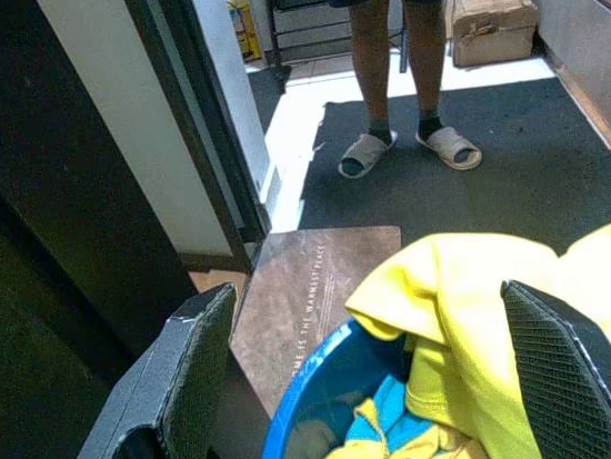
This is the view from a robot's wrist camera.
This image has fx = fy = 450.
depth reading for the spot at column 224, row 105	1046 millimetres
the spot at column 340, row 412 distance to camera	372 millimetres
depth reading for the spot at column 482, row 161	1323 millimetres
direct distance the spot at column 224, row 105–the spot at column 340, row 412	829 millimetres
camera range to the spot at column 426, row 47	1240 millimetres
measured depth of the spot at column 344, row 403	374 millimetres
